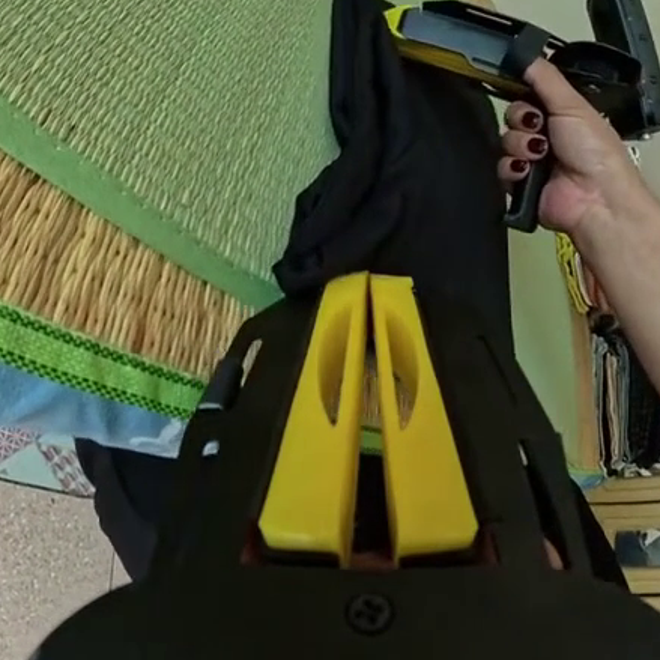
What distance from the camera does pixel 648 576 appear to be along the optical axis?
1.391 metres

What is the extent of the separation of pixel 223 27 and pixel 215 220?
12.1 centimetres

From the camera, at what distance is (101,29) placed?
0.464 ft

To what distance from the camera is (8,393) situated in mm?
142

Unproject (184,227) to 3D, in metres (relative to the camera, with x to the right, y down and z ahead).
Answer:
(-0.063, -0.043, 0.173)

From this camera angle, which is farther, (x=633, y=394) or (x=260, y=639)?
(x=633, y=394)

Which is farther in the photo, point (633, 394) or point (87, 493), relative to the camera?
point (633, 394)

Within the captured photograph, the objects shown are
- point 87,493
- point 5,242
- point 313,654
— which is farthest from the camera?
point 87,493

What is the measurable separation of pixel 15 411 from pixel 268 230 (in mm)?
148

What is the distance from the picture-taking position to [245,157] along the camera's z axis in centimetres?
20.7

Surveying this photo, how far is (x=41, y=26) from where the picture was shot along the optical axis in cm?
11.9

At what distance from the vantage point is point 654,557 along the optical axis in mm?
1425

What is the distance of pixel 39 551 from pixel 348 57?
0.846 metres

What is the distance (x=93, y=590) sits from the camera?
25.46 inches

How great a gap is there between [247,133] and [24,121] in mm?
117

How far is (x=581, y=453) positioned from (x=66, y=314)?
109.6 centimetres

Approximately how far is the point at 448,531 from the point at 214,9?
265 mm

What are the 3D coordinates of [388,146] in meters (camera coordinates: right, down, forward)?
(0.036, -0.116, 0.250)

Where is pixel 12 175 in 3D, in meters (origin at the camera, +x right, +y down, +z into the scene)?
(-0.112, -0.050, 0.118)

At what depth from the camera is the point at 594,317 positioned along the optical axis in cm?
136.5

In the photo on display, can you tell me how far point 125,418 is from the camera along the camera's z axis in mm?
174

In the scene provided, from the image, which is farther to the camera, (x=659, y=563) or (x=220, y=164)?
(x=659, y=563)

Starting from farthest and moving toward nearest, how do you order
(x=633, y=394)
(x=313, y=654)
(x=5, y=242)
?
(x=633, y=394) > (x=5, y=242) > (x=313, y=654)
